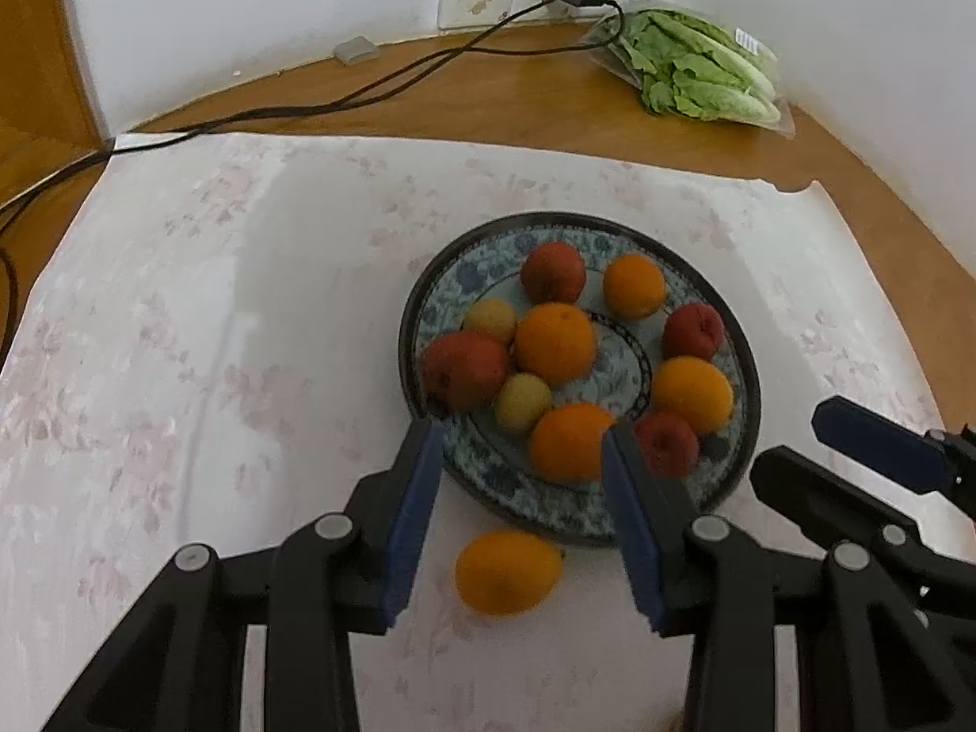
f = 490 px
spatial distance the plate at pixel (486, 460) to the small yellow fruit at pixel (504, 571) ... 5.0 cm
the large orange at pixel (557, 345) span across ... 3.5 cm
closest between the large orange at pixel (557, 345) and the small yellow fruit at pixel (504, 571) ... The small yellow fruit
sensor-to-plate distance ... 18.6 cm
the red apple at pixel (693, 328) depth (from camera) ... 22.1 cm
